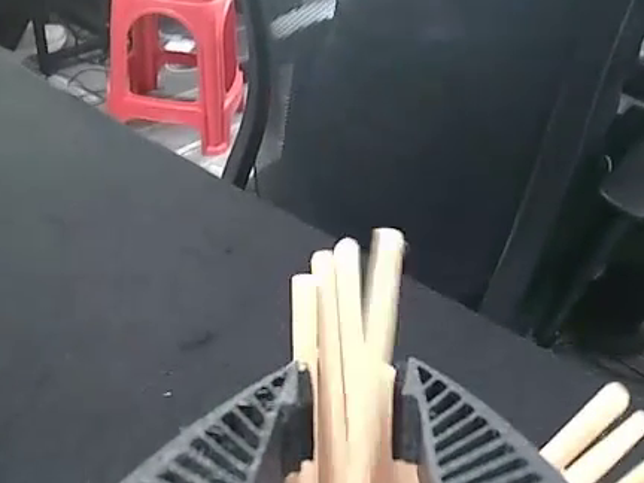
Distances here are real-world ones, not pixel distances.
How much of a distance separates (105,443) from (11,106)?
0.979 ft

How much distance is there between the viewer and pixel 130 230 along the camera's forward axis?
42.0cm

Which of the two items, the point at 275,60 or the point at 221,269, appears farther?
the point at 275,60

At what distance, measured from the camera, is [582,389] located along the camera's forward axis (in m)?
0.355

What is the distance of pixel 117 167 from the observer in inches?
18.33

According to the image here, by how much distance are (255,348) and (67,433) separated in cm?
9.8

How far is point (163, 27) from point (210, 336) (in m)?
1.588

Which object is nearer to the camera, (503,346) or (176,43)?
(503,346)

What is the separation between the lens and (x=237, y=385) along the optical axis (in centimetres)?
34.2

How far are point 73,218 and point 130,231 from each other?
3.6 cm

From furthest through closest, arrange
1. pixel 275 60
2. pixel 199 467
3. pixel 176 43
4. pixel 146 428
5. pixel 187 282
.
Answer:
pixel 176 43 → pixel 275 60 → pixel 187 282 → pixel 146 428 → pixel 199 467

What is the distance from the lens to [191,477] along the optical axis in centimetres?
9.7

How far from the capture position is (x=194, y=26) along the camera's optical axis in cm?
153.2

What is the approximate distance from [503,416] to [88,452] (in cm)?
19.9

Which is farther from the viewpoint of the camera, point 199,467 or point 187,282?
point 187,282

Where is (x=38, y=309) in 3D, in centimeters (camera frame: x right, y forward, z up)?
(-15.0, 36.8, -3.6)

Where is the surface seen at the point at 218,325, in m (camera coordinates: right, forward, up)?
(-0.056, 0.369, -0.046)

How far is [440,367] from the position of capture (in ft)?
1.179

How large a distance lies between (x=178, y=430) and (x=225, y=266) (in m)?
0.112

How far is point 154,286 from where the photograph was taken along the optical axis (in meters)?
0.387

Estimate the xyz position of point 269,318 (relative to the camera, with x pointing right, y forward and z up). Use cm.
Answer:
(-2.9, 37.8, -4.3)

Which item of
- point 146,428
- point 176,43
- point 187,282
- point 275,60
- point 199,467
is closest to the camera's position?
point 199,467

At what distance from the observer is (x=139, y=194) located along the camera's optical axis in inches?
17.57
